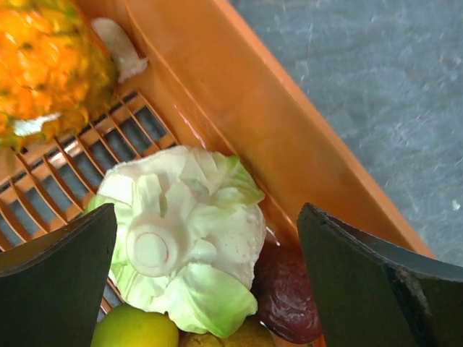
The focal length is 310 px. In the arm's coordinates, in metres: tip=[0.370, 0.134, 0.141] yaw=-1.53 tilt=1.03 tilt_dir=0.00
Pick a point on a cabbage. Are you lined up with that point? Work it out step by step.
Cabbage: at (185, 195)
Where the gripper would land if lowered vertically: (204, 211)
Gap right in the image ≈ -0.011 m
Gap up in the image ≈ 0.009 m
Image right, in the arm's axes = (cos(yaw), sin(yaw)) = (cos(-1.53), sin(-1.53)) = (0.041, -0.999)
Image up, in the arm's axes = (-sin(yaw), cos(yaw)) = (0.999, 0.041)
Move = gap right · image right + gap up · image up = -0.011 · (0.041, -0.999) + 0.009 · (0.999, 0.041) = (0.009, 0.011) m
Goal = tip + move = (0.370, 0.134) + (0.009, 0.011) = (0.379, 0.145) m
Distance to move = √(0.009² + 0.011²) = 0.014 m
Lined up (within 0.02 m)? 0.014 < 0.02, so yes
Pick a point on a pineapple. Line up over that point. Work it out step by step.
Pineapple: at (12, 65)
Where the gripper would land if lowered vertically: (204, 211)
Gap right in the image ≈ -0.107 m
Gap up in the image ≈ 0.081 m
Image right, in the arm's axes = (cos(yaw), sin(yaw)) = (cos(-1.53), sin(-1.53)) = (0.041, -0.999)
Image up, in the arm's axes = (-sin(yaw), cos(yaw)) = (0.999, 0.041)
Move = gap right · image right + gap up · image up = -0.107 · (0.041, -0.999) + 0.081 · (0.999, 0.041) = (0.077, 0.110) m
Goal = tip + move = (0.370, 0.134) + (0.077, 0.110) = (0.447, 0.244) m
Distance to move = √(0.077² + 0.110²) = 0.134 m
Lined up before the move (within 0.02 m)? 0.134 ≥ 0.02, so no
